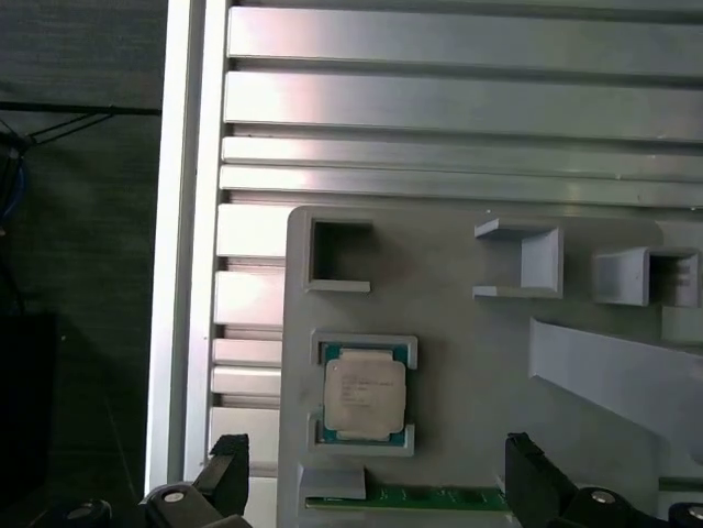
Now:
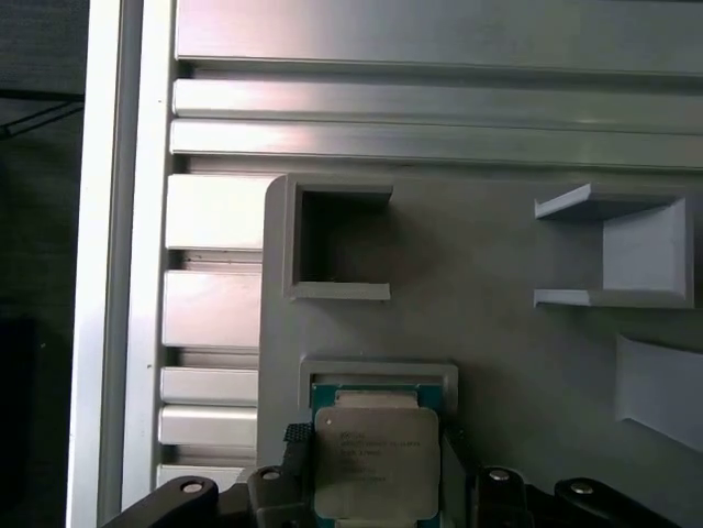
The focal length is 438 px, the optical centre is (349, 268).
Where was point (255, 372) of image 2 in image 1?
[279, 342]
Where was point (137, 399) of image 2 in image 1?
[196, 361]
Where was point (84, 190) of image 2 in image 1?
[159, 215]
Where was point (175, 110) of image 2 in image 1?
[223, 158]
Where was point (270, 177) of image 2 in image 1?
[290, 206]
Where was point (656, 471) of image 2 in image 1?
[555, 411]
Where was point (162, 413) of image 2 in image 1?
[213, 370]
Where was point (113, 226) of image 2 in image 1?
[180, 240]
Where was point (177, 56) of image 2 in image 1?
[225, 120]
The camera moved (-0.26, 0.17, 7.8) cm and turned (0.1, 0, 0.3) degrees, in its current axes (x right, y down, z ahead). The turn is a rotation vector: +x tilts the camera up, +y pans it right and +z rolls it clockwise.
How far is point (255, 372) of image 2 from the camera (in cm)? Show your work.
Match in image 1: (279, 342)
Lens distortion: small
Without the rotation = (279, 342) rotated by (-0.1, 0, -0.3) degrees = (279, 343)
Disparity in y = 343 - 372 = -29 px
Pixels from centre = 343 - 268 = 75 px
Depth = (focal length * move down - pixels from centre * move ahead) / disparity = (438 * 0.17 - 75 * 7.8) / (-29) = (74.46 - 585) / (-29) = -510.54 / (-29) = 17.6 cm
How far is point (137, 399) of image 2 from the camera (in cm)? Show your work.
Match in image 1: (196, 361)
Lens distortion: small
Without the rotation = (196, 361) rotated by (-0.1, 0, -0.3) degrees = (196, 363)
Disparity in x = 196 - 137 = 59 px
Pixels from centre = 196 - 349 = -153 px
Depth = (focal length * move right - pixels from centre * move ahead) / disparity = (438 * (-0.26) - (-153) * 7.8) / 59 = (-113.88 - (-1193.4)) / 59 = 1079.52 / 59 = 18.3 cm
